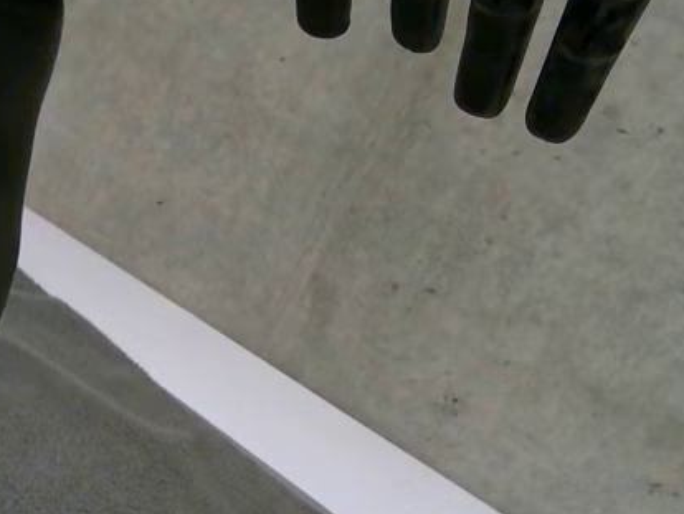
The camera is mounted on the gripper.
front-most of point [332, 172], point [40, 499]: Point [40, 499].
Euclidean distance point [179, 149] to point [332, 172]: 201 mm.
point [156, 395] → point [40, 499] length: 168 mm.
measured depth of point [156, 395]: 571 mm.
point-to-point distance point [387, 214]–point [283, 276]: 142 mm.
measured depth of point [321, 209]: 736 mm.
